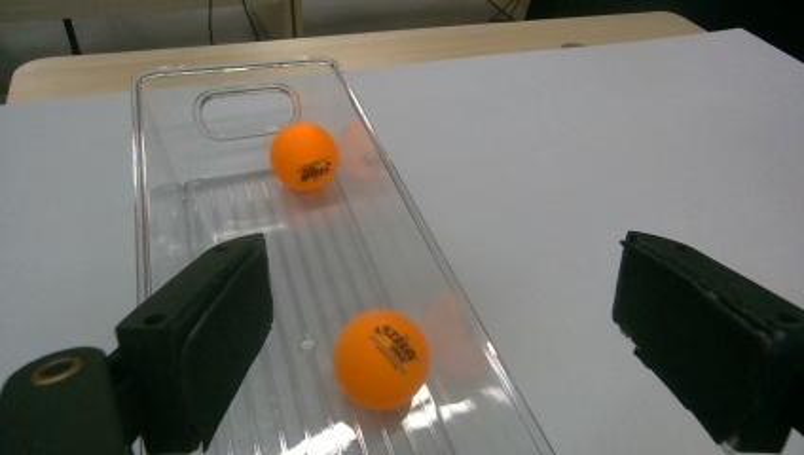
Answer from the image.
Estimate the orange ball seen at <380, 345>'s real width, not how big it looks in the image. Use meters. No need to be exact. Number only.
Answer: 0.04
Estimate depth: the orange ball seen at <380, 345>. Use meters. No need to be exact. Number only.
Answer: 0.15
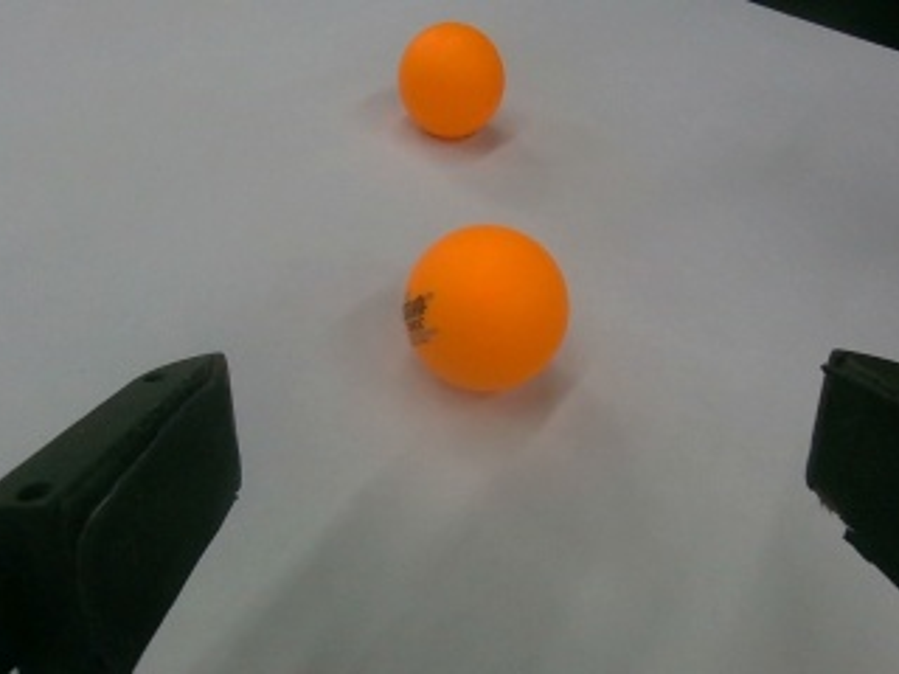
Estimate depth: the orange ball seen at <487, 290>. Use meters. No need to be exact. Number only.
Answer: 0.13
